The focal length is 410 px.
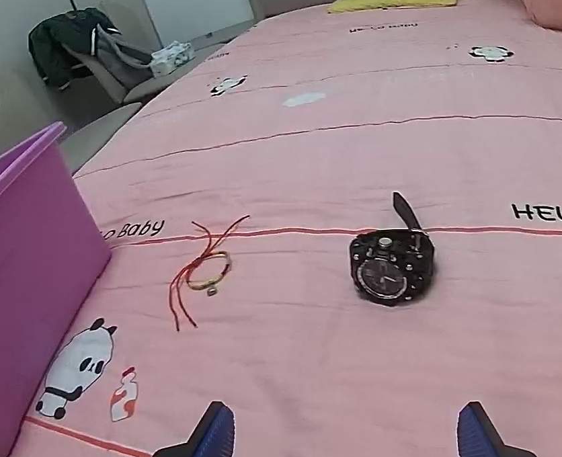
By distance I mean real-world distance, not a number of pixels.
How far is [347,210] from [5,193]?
1.136 ft

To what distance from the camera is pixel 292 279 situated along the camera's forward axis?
357 millimetres

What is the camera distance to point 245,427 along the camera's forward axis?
25.4cm

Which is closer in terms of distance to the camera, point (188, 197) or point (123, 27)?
point (188, 197)

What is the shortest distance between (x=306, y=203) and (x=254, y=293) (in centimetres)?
13.1

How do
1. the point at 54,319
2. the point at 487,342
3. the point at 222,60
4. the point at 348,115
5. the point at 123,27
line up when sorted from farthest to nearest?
the point at 123,27 > the point at 222,60 > the point at 348,115 > the point at 54,319 > the point at 487,342

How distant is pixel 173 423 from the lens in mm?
274

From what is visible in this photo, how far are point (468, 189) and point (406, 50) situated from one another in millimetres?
584

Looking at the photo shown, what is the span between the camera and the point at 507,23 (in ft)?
3.041

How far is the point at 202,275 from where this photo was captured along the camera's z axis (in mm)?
401

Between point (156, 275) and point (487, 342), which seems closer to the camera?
point (487, 342)

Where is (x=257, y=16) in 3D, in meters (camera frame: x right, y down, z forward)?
(-0.139, -0.984, 1.728)

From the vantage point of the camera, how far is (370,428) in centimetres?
22.4

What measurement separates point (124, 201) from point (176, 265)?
0.241 m

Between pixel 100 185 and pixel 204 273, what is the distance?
1.420 feet

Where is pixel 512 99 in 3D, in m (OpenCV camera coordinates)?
(0.330, -0.211, 0.529)

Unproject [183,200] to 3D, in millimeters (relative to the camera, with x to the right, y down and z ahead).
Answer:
(-130, -40, 542)

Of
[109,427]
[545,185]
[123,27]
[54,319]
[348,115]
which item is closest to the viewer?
[109,427]

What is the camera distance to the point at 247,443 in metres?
0.243

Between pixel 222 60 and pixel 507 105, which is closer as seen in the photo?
pixel 507 105

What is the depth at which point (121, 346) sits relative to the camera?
1.185 ft

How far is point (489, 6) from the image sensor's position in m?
1.145

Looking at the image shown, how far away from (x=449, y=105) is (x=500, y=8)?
91.1 centimetres
